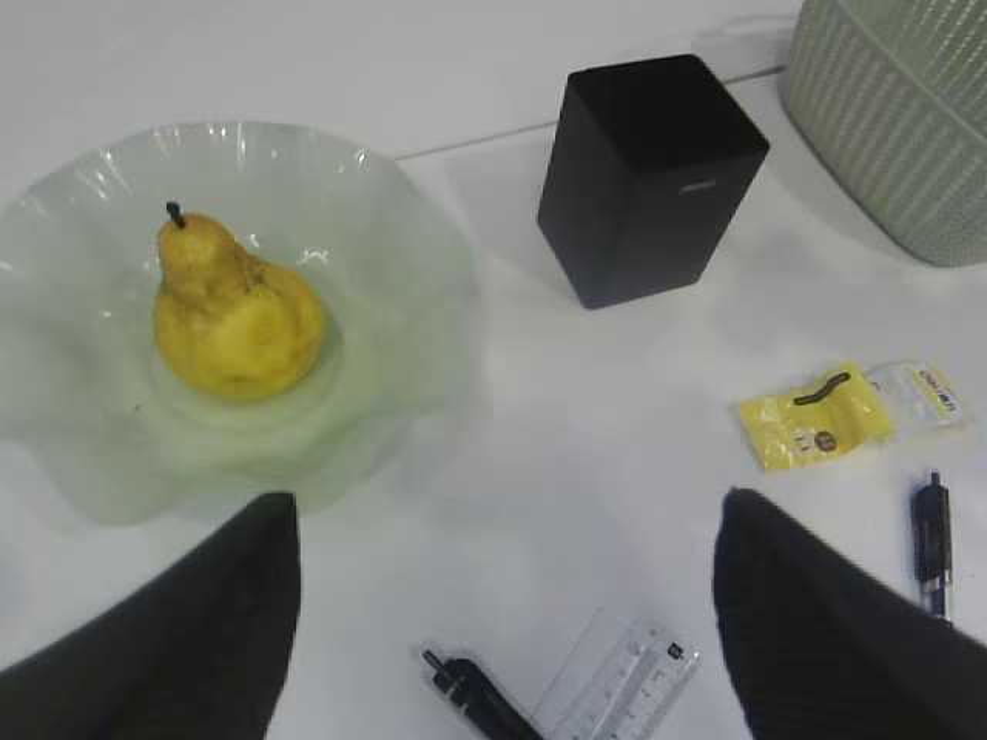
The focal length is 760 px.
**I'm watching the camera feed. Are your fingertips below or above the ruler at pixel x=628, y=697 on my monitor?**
above

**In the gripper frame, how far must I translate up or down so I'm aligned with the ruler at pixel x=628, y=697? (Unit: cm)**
down by 16.2 cm

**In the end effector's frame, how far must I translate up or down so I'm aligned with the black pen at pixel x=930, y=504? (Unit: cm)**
down by 12.9 cm

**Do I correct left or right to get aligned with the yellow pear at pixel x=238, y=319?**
left

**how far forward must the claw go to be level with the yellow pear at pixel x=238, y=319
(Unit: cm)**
19.6 cm

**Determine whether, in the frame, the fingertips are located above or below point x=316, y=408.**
below

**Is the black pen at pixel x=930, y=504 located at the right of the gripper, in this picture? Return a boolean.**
true

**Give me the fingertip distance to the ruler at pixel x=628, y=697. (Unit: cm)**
21.2 cm

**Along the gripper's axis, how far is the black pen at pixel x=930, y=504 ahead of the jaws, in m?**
0.212 m

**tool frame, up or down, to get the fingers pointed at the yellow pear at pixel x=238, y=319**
down

